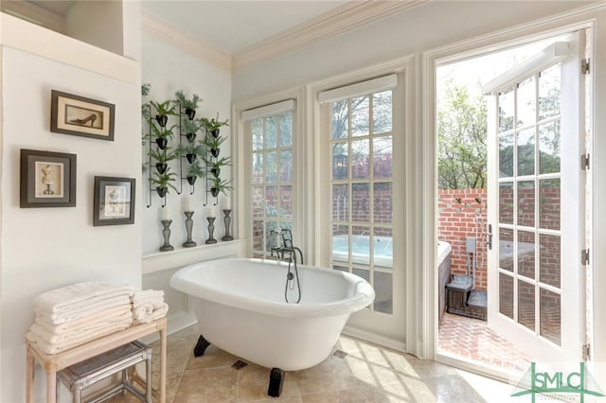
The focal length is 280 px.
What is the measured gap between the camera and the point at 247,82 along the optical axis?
9.93ft

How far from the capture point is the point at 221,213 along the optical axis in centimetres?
306

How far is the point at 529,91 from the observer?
2.04 metres

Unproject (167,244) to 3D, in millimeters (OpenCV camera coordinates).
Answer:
(-1202, 381, 2502)

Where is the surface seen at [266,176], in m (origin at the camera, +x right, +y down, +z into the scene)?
(-0.39, -0.27, 3.05)

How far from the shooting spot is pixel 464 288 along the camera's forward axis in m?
2.92

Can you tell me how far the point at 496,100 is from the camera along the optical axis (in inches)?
91.9

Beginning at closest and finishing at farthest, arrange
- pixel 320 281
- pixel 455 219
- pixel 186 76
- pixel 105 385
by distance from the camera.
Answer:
1. pixel 105 385
2. pixel 320 281
3. pixel 186 76
4. pixel 455 219

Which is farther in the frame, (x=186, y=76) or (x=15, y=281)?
(x=186, y=76)

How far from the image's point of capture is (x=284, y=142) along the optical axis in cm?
290

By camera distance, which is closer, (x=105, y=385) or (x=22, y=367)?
(x=22, y=367)

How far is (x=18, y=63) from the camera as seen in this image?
1.35m

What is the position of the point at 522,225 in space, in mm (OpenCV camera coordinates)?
(1613, 178, 2080)

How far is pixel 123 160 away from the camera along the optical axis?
174 cm

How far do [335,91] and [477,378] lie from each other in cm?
234

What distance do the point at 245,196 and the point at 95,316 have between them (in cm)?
201

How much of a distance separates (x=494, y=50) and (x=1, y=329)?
3.13 metres

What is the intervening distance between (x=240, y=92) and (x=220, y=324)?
7.68 ft

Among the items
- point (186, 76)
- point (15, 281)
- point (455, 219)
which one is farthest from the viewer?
point (455, 219)

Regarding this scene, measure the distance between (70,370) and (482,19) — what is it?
304 centimetres

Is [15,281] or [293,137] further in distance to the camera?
[293,137]

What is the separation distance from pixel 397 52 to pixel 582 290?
1.95 m

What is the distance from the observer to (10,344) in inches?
53.4
